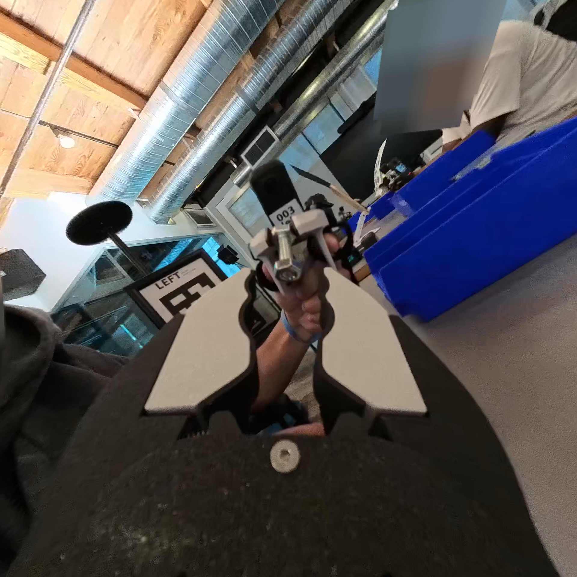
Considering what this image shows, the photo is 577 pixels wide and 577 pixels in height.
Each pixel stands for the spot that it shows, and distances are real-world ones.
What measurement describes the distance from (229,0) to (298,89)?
8.235ft

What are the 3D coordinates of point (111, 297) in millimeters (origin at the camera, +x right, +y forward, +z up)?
(-2940, 4032, -158)

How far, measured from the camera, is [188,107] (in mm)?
2516

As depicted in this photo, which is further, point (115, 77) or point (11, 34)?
point (115, 77)

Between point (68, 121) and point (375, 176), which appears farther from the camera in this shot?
point (68, 121)

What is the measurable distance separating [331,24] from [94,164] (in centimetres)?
330.0

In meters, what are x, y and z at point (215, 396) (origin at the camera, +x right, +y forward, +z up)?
(-0.019, 0.064, -0.029)

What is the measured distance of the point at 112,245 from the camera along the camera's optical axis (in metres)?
2.916

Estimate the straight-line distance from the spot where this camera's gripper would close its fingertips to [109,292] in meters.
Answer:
4.716

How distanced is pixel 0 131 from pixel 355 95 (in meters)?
4.686

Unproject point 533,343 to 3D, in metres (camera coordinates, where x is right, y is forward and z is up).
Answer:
(0.210, 0.207, -0.047)

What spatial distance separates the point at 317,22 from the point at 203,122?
1906 millimetres

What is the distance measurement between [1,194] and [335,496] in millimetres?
3445

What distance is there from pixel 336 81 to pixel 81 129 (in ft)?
12.326

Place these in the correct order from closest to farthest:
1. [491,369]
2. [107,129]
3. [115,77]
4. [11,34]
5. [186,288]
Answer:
[491,369] < [186,288] < [11,34] < [115,77] < [107,129]

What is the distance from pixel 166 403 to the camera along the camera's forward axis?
6.2 centimetres

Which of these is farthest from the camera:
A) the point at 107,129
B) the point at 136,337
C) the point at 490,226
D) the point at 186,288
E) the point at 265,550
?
the point at 136,337

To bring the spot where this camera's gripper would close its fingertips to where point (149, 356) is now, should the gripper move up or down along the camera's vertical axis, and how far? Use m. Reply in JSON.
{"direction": "down", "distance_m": 0.031}

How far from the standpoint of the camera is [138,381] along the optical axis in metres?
0.068

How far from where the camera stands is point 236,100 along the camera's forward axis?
292.4 centimetres

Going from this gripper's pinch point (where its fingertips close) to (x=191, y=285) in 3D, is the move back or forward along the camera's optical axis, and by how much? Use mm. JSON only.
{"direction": "forward", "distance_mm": 551}

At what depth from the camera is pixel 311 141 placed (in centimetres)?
478.6

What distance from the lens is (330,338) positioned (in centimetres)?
8.2

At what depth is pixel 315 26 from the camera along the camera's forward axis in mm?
2663

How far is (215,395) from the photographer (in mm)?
64

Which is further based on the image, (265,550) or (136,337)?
(136,337)

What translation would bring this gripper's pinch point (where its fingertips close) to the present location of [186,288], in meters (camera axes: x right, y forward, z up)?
(-0.287, 0.539, -0.008)
